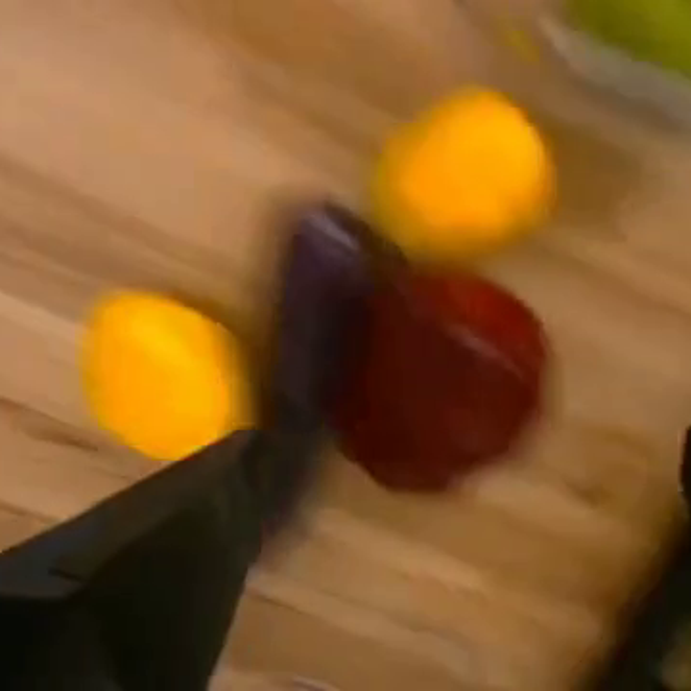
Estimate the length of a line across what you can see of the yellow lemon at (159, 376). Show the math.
Real span ≈ 5.8 cm
Opposite edges: (85, 376), (246, 376)
Span in the image = 246 - 85 = 161 px
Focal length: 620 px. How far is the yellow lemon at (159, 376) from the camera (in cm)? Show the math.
Depth = focal length × real span / span in the image = 620 × 5.8 / 161 = 22.3 cm
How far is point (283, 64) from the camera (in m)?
0.241
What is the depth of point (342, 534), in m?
0.284
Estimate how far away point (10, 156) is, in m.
0.244
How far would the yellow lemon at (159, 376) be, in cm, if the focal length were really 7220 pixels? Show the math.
Depth = focal length × real span / span in the image = 7220 × 5.8 / 161 = 260.1 cm
